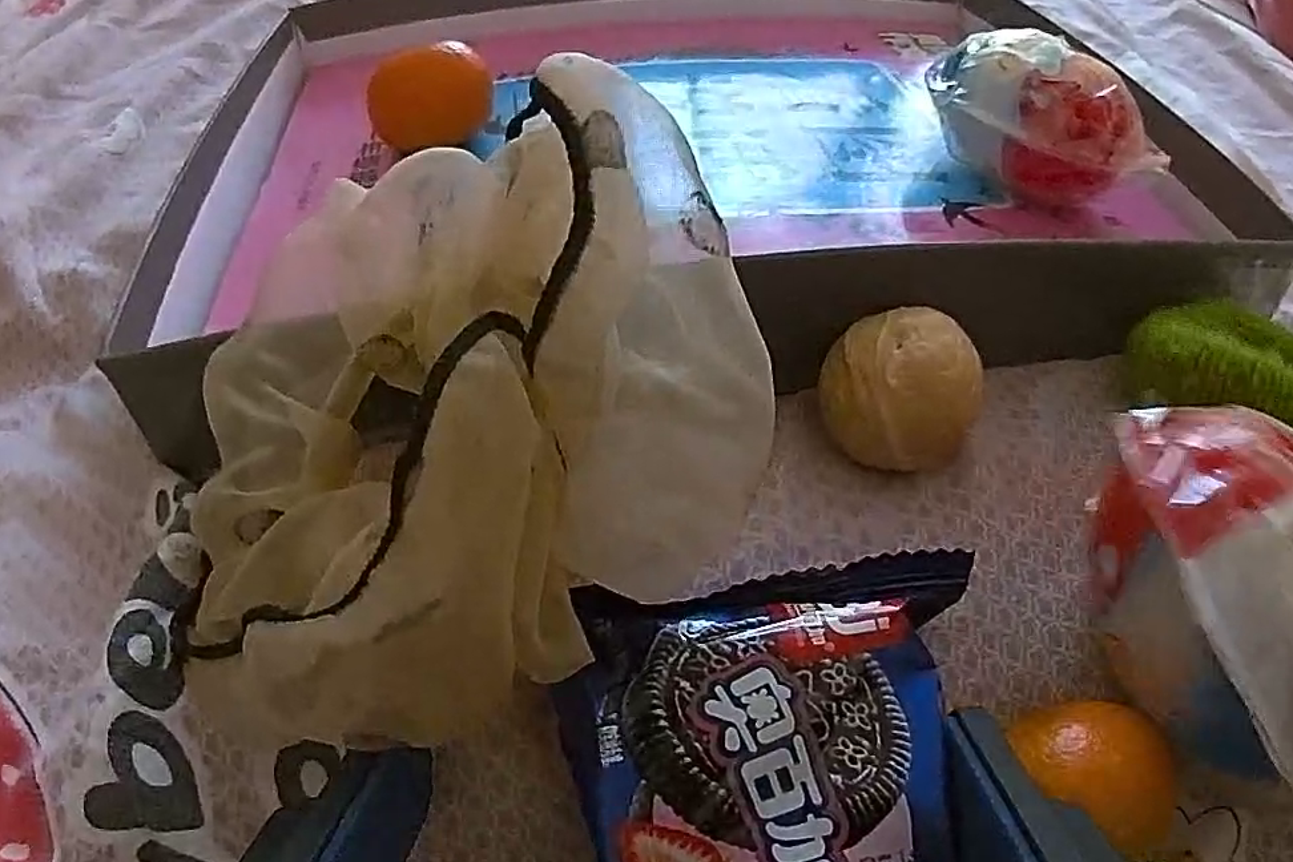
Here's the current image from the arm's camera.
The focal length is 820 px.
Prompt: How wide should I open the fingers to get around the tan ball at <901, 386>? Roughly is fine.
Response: ~3 cm

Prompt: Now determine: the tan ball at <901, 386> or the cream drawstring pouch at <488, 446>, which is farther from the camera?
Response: The tan ball

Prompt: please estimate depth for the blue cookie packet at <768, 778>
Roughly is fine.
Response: ~10 cm

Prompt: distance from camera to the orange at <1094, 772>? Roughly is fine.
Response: ~10 cm

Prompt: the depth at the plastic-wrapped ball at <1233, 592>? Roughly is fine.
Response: ~10 cm

